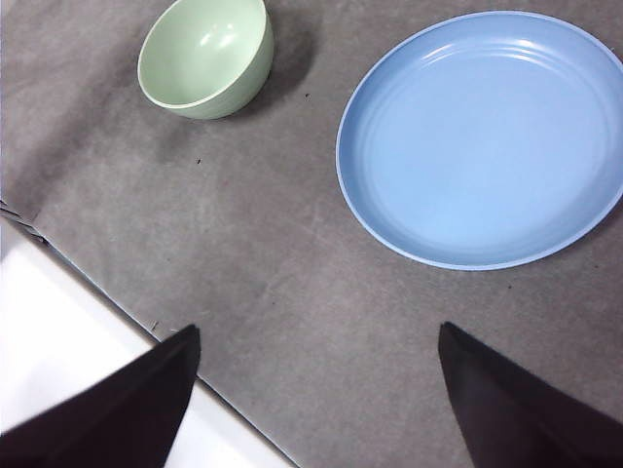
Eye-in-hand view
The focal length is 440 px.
Query: To hold on to the blue plate located at column 481, row 134 for as long as possible while panning, which way should the camera go, right or left?
Result: Right
Query: Which side of the image centre is crowded by the green bowl located at column 206, row 53, right or left?
Result: Left
Query: If the green bowl located at column 206, row 53 were knocked straight sideways toward the closer of the photo's left and right edges, which edge would it head for, right or left?
Result: Left
Query: Which side edge, right or left, would the blue plate located at column 481, row 134 leave the frame through if it took the shortest horizontal path out?
Result: Right
